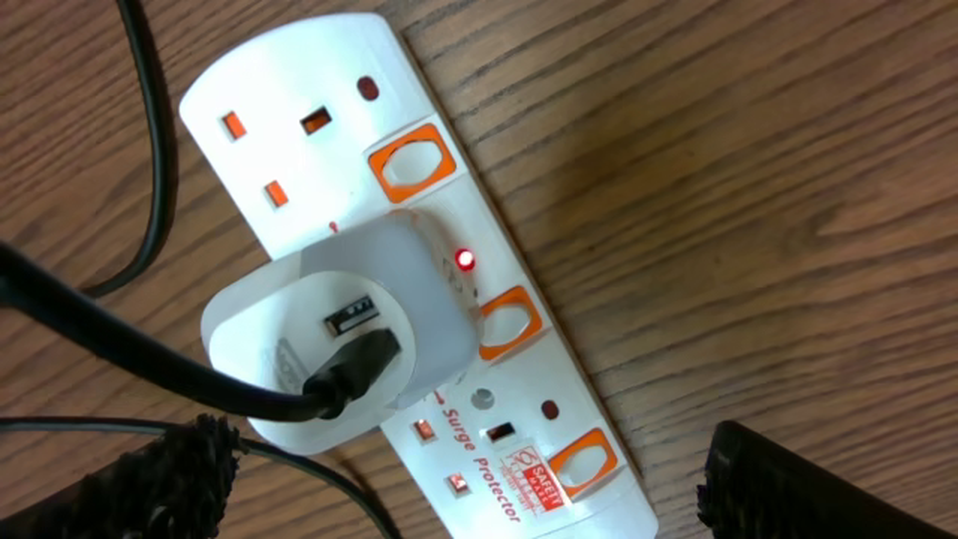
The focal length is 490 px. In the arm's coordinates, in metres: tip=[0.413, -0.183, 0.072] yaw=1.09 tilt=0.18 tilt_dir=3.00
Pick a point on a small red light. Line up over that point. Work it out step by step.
Small red light: at (464, 255)
Going straight down, the gripper lands at: (486, 336)
Gap right in the image ~ -0.008 m
Gap up in the image ~ 0.025 m
Image right, in the arm's axes = (cos(yaw), sin(yaw)) = (cos(1.09), sin(1.09)) = (0.462, 0.887)
Image up, in the arm's axes = (-sin(yaw), cos(yaw)) = (-0.887, 0.462)
Move = gap right * image right + gap up * image up = -0.008 * (0.462, 0.887) + 0.025 * (-0.887, 0.462) = (-0.026, 0.004) m
New position = tip + move = (0.413, -0.183) + (-0.026, 0.004) = (0.387, -0.179) m
Distance to move = sqrt((-0.026)**2 + 0.004**2) = 0.026 m
Lined up before moving (within 0.02 m)? 0.026 >= 0.02, so no
